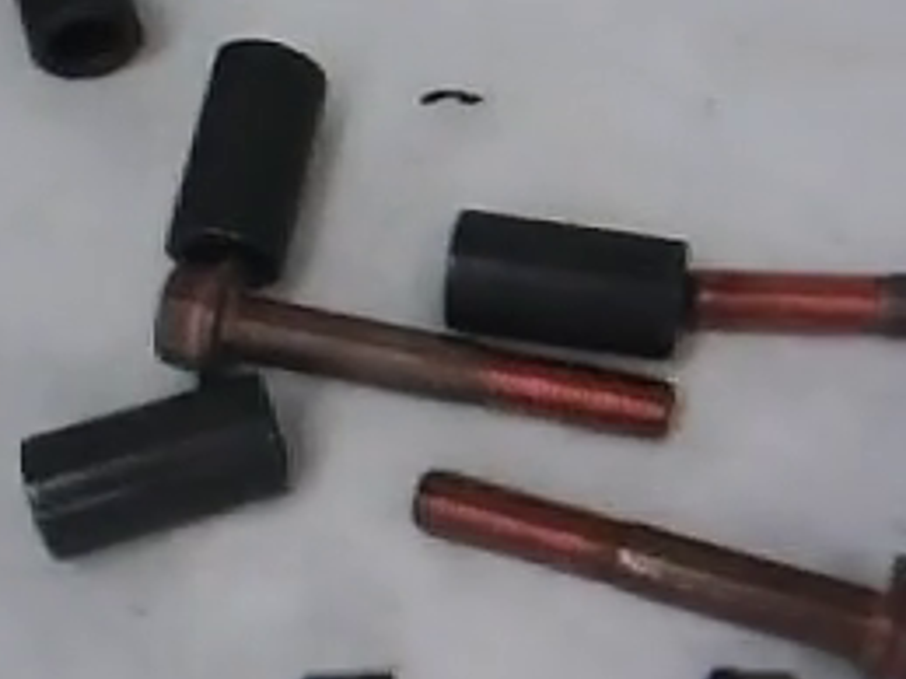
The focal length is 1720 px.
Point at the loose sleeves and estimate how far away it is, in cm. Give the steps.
Pixel: (148, 463)
Edges: (31, 501), (281, 423)
Span in the image = sqrt((281 - 31)**2 + (501 - 423)**2) = 262 px
Actual span ~ 3.4 cm
Distance from the camera = focal length * actual span / span in the image = 1720 * 3.4 / 262 = 22.3 cm
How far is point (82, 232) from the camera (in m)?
0.26
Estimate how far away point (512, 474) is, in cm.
24.5
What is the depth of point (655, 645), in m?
0.23
